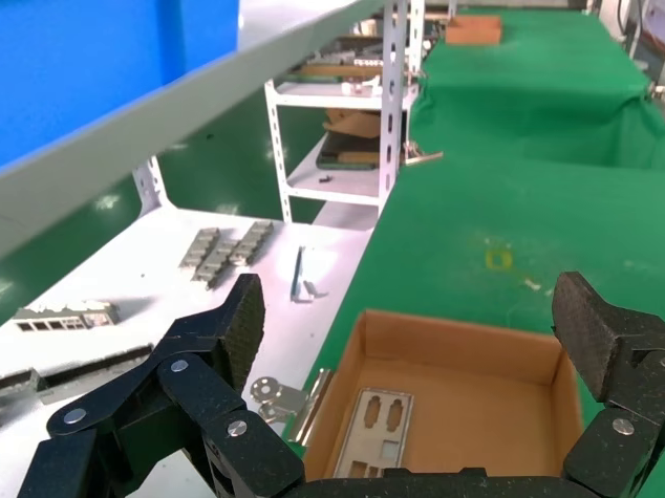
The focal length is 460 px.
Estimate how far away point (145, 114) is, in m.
0.18
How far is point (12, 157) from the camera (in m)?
0.13
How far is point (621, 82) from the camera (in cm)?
116.1
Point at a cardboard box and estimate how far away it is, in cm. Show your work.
Position in the image: (474, 30)
Opposite edges: (447, 30), (500, 30)
Span in the image = 500 - 447 = 53 px
Physical span ~ 17.5 cm
Depth = focal length * physical span / span in the image = 460 * 17.5 / 53 = 151.9 cm
